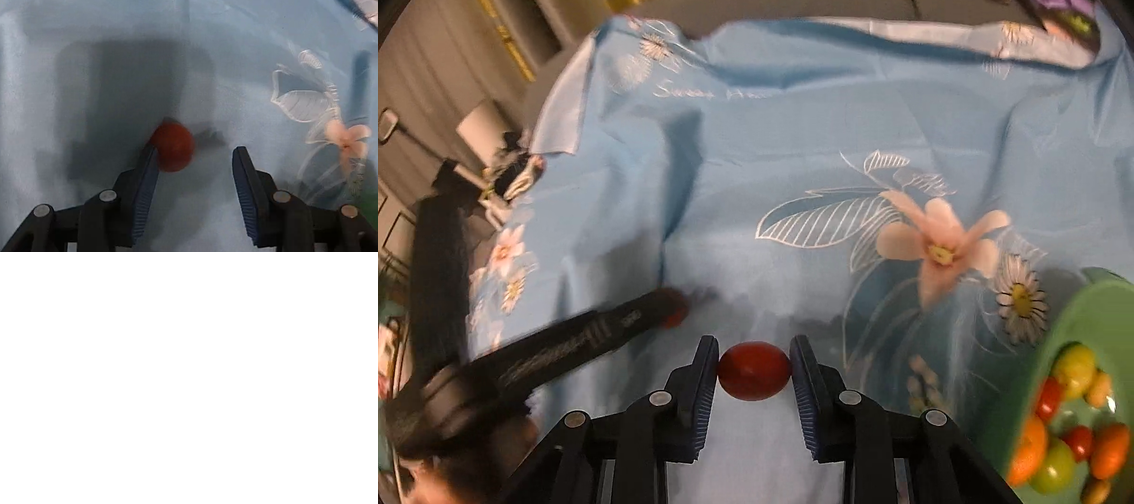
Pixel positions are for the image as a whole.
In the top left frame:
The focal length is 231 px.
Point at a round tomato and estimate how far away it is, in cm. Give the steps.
Pixel: (172, 151)
Endpoints: (163, 120), (183, 168)
Apparent size = sqrt((183 - 163)^2 + (168 - 120)^2) = 52 px
Actual size: about 3.1 cm
Distance from the camera = focal length * actual size / apparent size = 231 * 3.1 / 52 = 13.8 cm
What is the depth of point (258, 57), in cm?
20.8
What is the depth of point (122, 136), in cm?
12.0
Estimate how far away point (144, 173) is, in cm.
9.1
